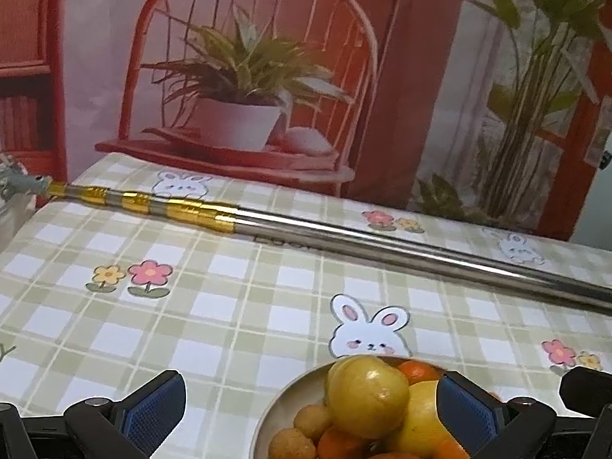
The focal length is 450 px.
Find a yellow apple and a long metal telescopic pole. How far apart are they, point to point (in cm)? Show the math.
Yellow apple: at (367, 396), depth ~ 22.4 cm
Long metal telescopic pole: at (378, 244), depth ~ 44.7 cm
Offset in the image plane ~ 10.0 cm
Depth offset = 44.7 - 22.4 = 22.3 cm
Straight-line distance = sqrt(offset in the image plane**2 + depth offset**2) = sqrt(10.0**2 + 22.3**2) = 24.4 cm
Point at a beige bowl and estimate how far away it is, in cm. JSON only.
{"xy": [260, 441], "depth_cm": 24.3}
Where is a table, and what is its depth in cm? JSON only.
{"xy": [80, 298], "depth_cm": 33.7}
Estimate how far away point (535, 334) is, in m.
0.399
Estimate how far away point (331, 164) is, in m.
0.732
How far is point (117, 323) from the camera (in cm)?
32.4
